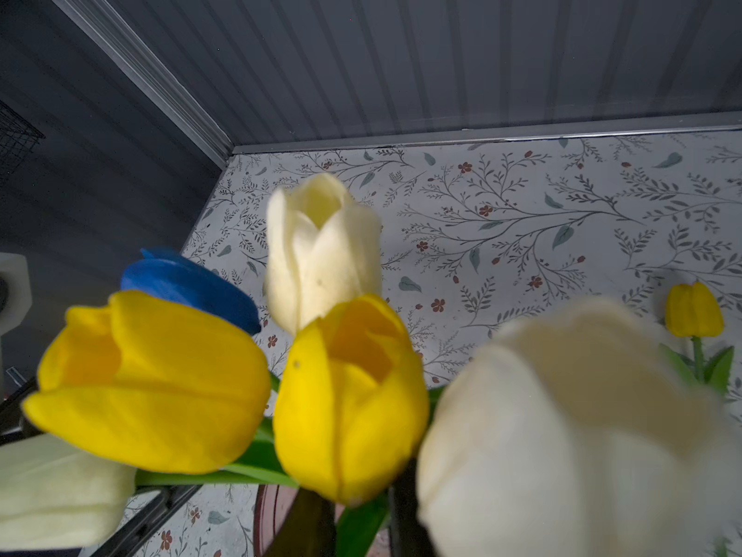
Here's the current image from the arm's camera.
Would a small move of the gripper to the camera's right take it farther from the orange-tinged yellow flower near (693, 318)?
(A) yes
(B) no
B
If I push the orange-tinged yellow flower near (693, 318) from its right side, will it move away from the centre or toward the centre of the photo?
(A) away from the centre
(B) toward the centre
B
